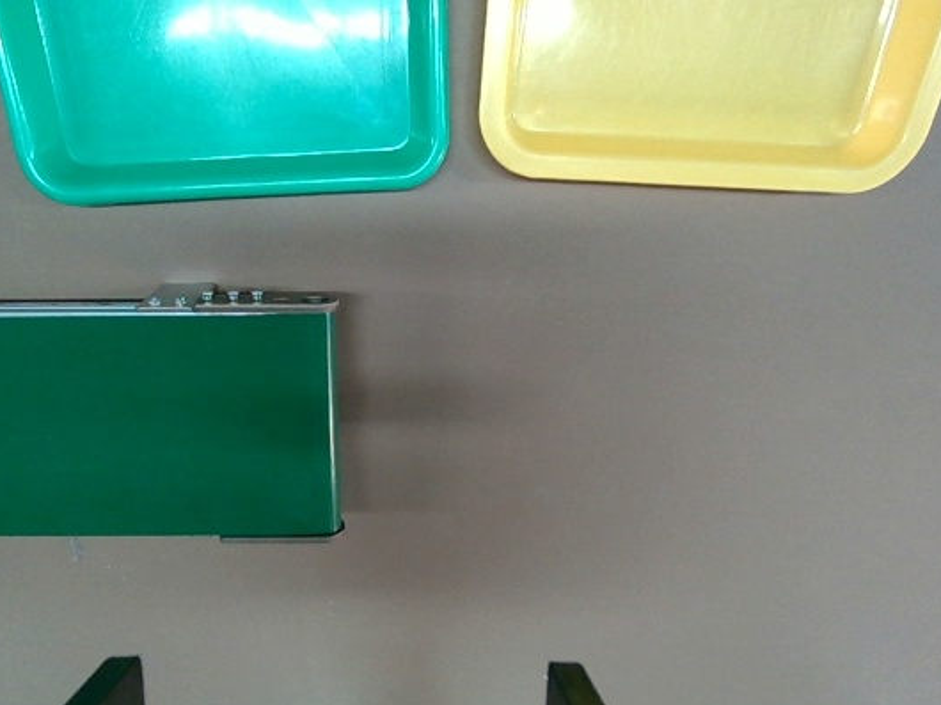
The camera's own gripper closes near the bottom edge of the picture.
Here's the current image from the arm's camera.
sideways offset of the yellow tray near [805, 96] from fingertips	26.1 cm to the right
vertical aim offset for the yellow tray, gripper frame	23.1 cm up
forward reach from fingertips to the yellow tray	27.4 cm
